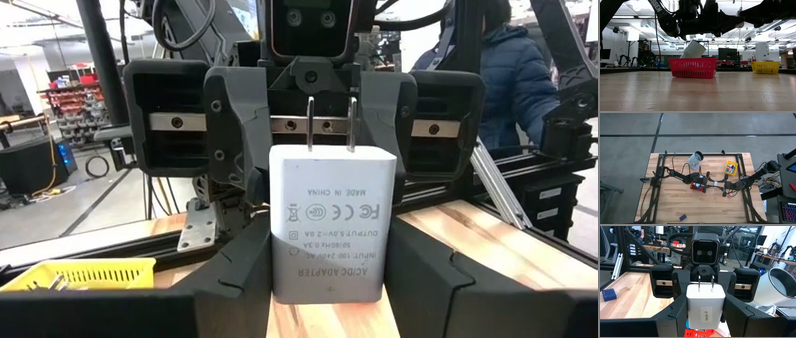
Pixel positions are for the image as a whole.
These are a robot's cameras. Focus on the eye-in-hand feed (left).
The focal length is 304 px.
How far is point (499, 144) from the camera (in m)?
1.085
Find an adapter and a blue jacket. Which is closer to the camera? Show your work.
Adapter: pixel (326, 221), depth ≈ 8.9 cm
Blue jacket: pixel (516, 76), depth ≈ 104.2 cm
Compare the depths: 8.9 < 104.2
Closer: adapter
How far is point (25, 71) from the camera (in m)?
4.054
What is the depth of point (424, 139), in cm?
17.7
